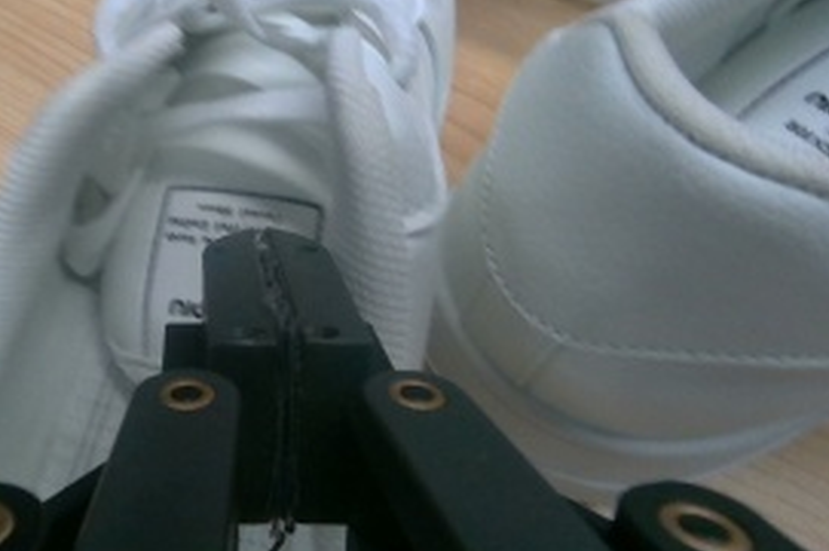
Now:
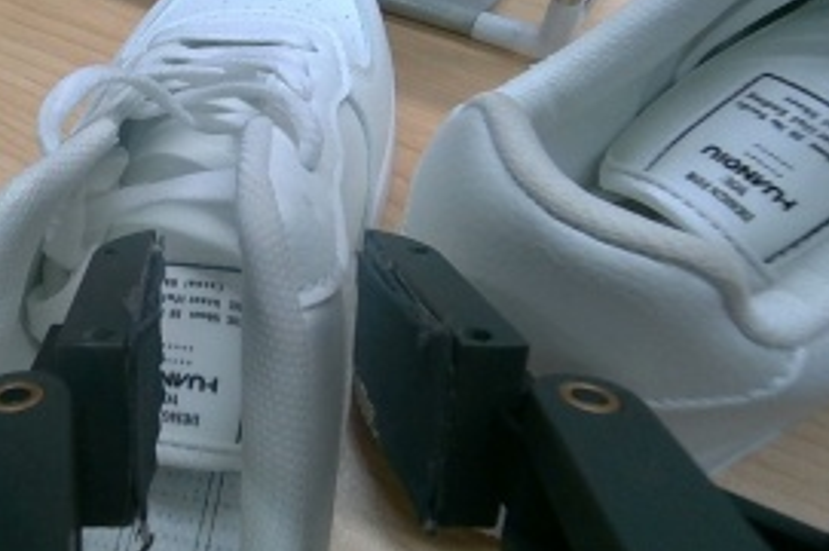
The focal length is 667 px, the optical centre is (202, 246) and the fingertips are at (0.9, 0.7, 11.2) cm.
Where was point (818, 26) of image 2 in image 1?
out of view
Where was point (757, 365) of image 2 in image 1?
out of view
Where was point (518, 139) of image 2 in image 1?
[656, 58]
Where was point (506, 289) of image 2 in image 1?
[621, 227]
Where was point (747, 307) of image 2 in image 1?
out of view
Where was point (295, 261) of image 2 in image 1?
[401, 181]
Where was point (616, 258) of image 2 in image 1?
[770, 194]
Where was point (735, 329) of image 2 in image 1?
out of view
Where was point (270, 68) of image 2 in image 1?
out of view
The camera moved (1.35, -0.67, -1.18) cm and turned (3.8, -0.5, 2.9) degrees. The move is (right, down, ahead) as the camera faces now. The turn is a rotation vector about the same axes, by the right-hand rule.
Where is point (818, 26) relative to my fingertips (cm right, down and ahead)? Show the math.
In image 1: out of view, so can't triangulate
Depth by eye ≈ 16.3 cm
Right of the camera = (x − centre x) × depth ÷ focal length = (818 − 202) × 16.3 ÷ 667 = 15.1 cm
Down from the camera = (y − centre y) × depth ÷ focal length = (26 − 246) × 16.3 ÷ 667 = -5.4 cm
Offset = (right, down, depth) − fingertips = (15.1, -5.4, 16.3) − (0.9, 0.7, 11.2) = (14.2, -6.1, 5.1) cm
If I closed now, would that point be between the fingertips? no
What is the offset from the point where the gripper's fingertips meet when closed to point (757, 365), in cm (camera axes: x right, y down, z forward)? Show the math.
In image 1: out of view, so can't triangulate
Depth by eye ≈ 10.4 cm
Right of the camera = (x − centre x) × depth ÷ focal length = (757 − 202) × 10.4 ÷ 667 = 8.7 cm
Down from the camera = (y − centre y) × depth ÷ focal length = (365 − 246) × 10.4 ÷ 667 = 1.9 cm
Offset = (right, down, depth) − fingertips = (8.7, 1.9, 10.4) − (0.9, 0.7, 11.2) = (7.8, 1.2, -0.8) cm
If I closed now, would that point be between the fingertips? no
